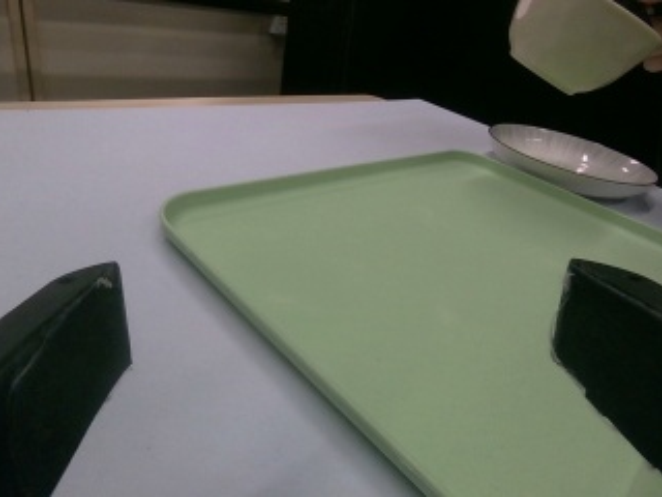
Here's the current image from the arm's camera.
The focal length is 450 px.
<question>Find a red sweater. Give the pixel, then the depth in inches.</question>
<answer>Can't see any red sweater.</answer>
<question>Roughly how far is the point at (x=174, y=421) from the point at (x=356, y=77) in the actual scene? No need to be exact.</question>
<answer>About 44 inches.</answer>
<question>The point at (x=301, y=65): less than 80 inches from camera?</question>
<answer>Yes.</answer>
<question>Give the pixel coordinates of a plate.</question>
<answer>(x=574, y=158)</answer>
